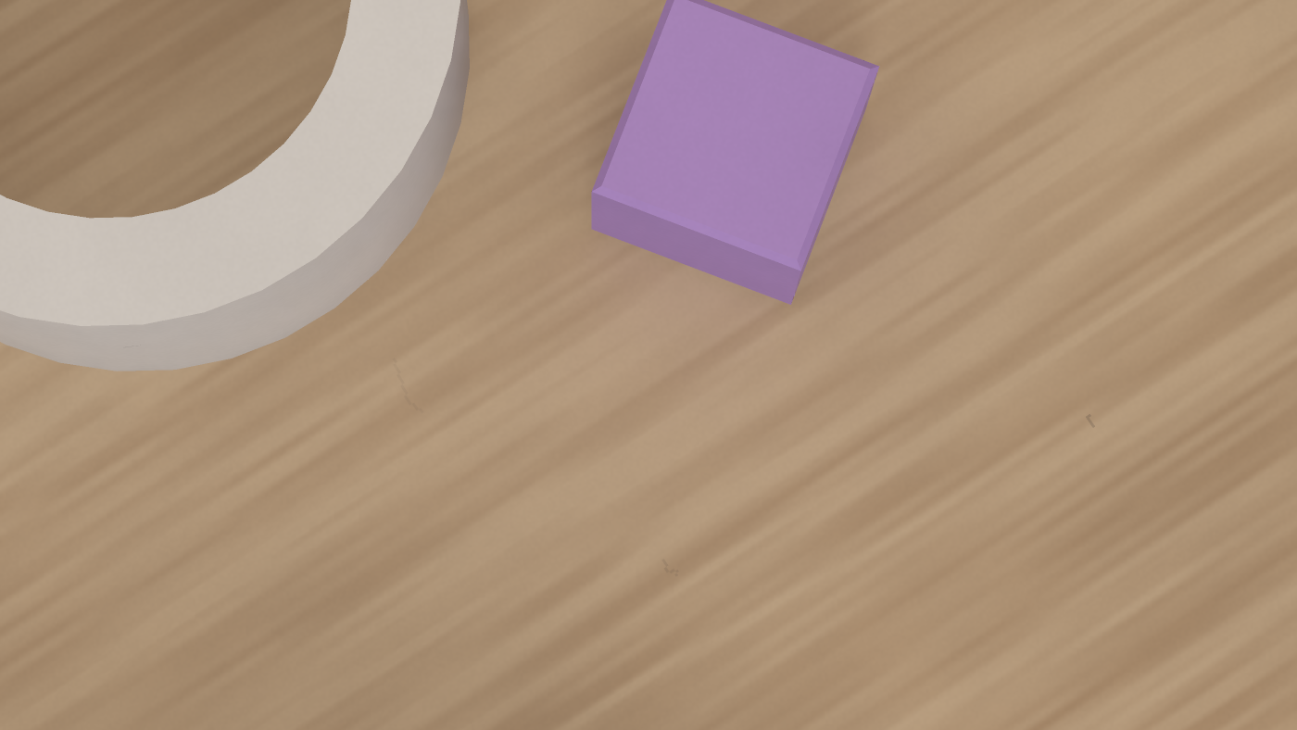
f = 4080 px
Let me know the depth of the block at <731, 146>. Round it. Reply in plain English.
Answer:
I'd estimate 0.65 meters.
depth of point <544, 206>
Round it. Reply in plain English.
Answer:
Somewhere near 0.68 meters.
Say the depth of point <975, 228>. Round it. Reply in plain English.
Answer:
Its depth is about 0.68 meters.
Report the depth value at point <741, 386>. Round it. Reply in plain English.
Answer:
Around 0.68 meters.
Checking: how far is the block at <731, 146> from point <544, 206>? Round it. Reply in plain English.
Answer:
About 0.05 meters, straight-line.
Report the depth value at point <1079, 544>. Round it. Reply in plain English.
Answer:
0.67 meters or so.
